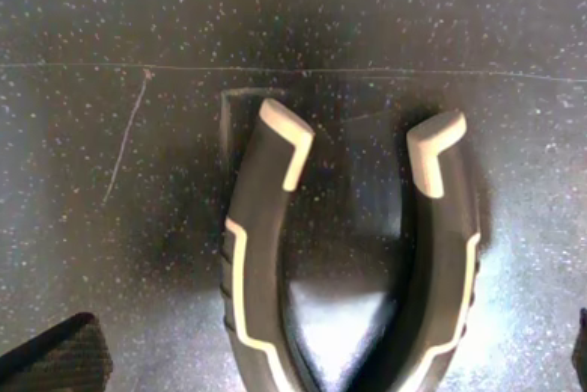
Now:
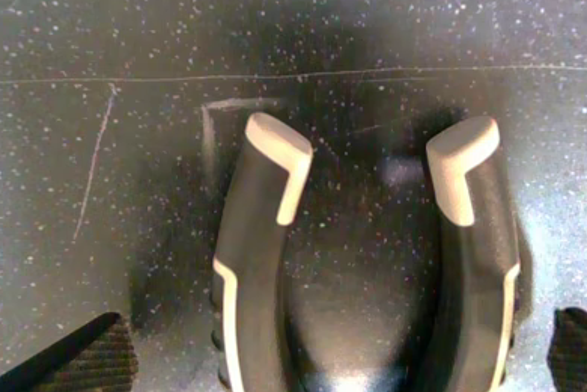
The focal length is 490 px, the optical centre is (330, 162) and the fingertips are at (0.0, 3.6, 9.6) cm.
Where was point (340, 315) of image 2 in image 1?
[328, 278]
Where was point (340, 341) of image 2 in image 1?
[327, 299]
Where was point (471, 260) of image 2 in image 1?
[440, 227]
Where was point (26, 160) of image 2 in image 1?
[68, 131]
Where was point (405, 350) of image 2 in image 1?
[383, 310]
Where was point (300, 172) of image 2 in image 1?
[304, 147]
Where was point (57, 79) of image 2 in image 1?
[101, 63]
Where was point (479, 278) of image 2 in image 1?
[446, 243]
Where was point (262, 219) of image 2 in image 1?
[270, 185]
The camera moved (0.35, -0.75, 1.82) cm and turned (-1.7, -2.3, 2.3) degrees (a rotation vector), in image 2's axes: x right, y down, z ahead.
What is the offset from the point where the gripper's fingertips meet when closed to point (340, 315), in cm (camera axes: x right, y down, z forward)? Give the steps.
Same point in image 1: (328, 278)
Lens distortion: small
Without the rotation = (328, 278) rotated by (1.7, 2.3, -2.3) degrees = (352, 262)
Shift in y = 262 - 315 = -53 px
Pixels from centre = 262 - 162 = 100 px
Depth = (focal length × move down - pixels from centre × move ahead) / shift = (490 × (-0.75) - 100 × 1.82) / (-53) = (-367.5 - 182) / (-53) = -549.5 / (-53) = 10.4 cm
Right of the camera = (x - centre x) × depth / focal length = (340 - 330) × 10.4 / 490 = 0.2 cm
Down from the camera = (y - centre y) × depth / focal length = (315 - 162) × 10.4 / 490 = 3.2 cm
From the fingertips = (right, down, depth) - fingertips = (0.2, 3.2, 10.4) - (0.0, 3.6, 9.6) = (0.2, -0.4, 0.8) cm
Between the fingers? maybe
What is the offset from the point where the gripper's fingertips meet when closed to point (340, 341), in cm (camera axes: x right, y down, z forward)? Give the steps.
Same point in image 1: (327, 299)
Lens distortion: small
Without the rotation = (327, 299) rotated by (1.7, 2.3, -2.3) degrees = (352, 283)
Shift in y = 283 - 341 = -58 px
Pixels from centre = 283 - 162 = 121 px
Depth = (focal length × move down - pixels from centre × move ahead) / shift = (490 × (-0.75) - 121 × 1.82) / (-58) = (-367.5 - 220.22) / (-58) = -587.72 / (-58) = 10.1 cm
Right of the camera = (x - centre x) × depth / focal length = (340 - 330) × 10.1 / 490 = 0.2 cm
Down from the camera = (y - centre y) × depth / focal length = (341 - 162) × 10.1 / 490 = 3.7 cm
From the fingertips = (right, down, depth) - fingertips = (0.2, 3.7, 10.1) - (0.0, 3.6, 9.6) = (0.2, 0.1, 0.5) cm
Between the fingers? yes
